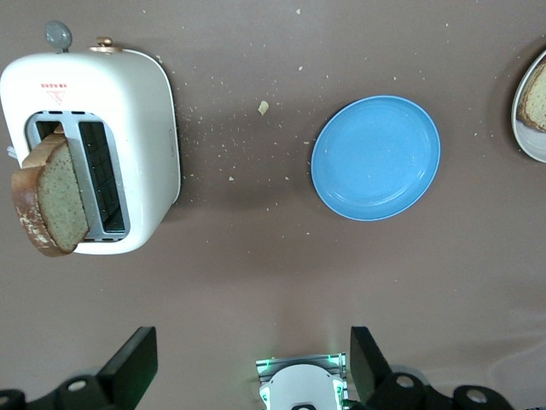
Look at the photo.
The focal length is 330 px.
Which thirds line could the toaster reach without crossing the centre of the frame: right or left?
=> left
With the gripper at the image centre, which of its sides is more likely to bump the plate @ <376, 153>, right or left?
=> right
